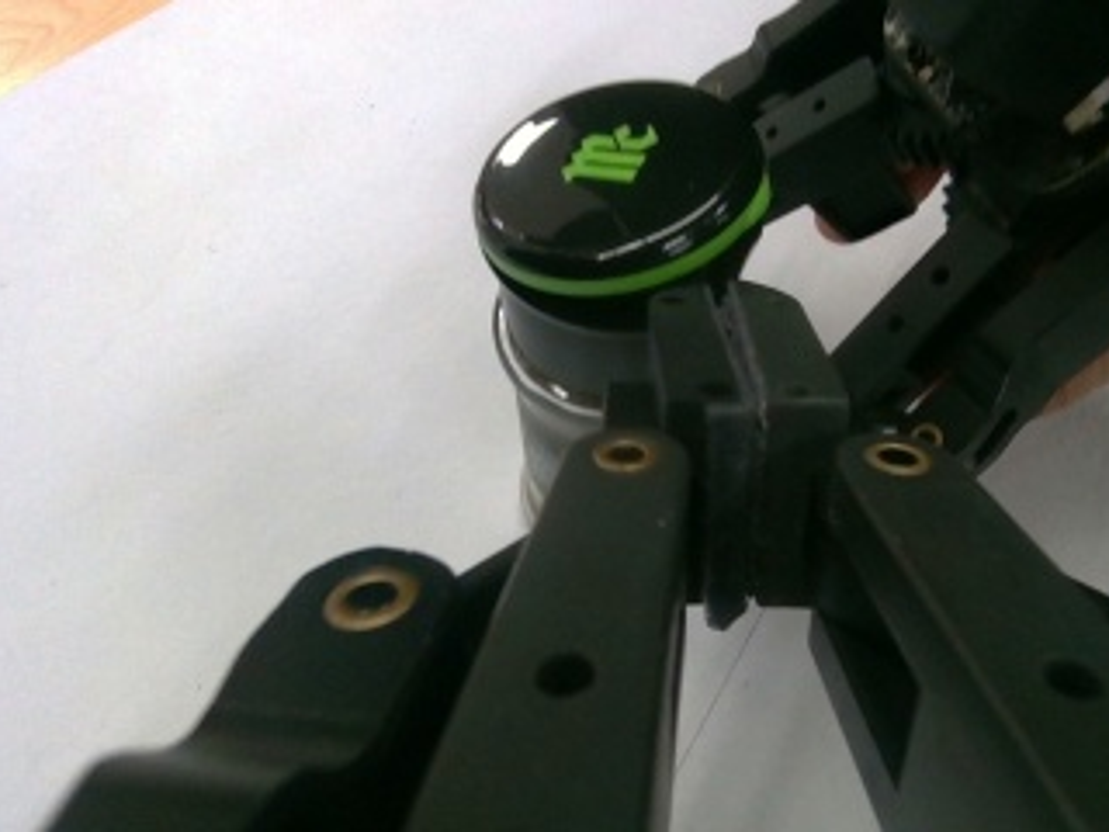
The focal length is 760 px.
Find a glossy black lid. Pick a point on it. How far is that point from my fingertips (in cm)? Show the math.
Where the fingertips would meet: pixel (702, 383), depth ~ 10.8 cm
Glossy black lid: pixel (625, 188), depth ~ 10.5 cm
Forward = object depth - fingertip depth = 10.5 - 10.8 = -0.3 cm
Right of the fingertips ~ -1.1 cm
Down from the fingertips ~ -2.7 cm
Distance = sqrt(forward**2 + right**2 + down**2) = sqrt((-0.3)**2 + (-1.1)**2 + (-2.7)**2) = 2.9 cm
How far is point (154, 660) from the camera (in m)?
0.17
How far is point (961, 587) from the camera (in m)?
0.06
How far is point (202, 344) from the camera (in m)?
0.21
